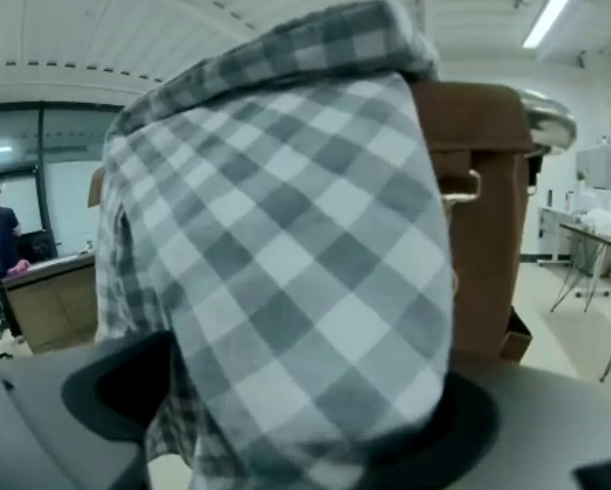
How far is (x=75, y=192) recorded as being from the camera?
1.608 meters

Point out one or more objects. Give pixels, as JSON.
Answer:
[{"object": "cloth", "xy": [282, 271]}]

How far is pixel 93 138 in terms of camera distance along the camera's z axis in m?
1.701

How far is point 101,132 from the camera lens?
1.784 m

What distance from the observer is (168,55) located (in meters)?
1.589

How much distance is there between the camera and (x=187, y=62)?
1843mm

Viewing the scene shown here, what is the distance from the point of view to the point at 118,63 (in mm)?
1332

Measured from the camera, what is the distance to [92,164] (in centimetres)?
175.4
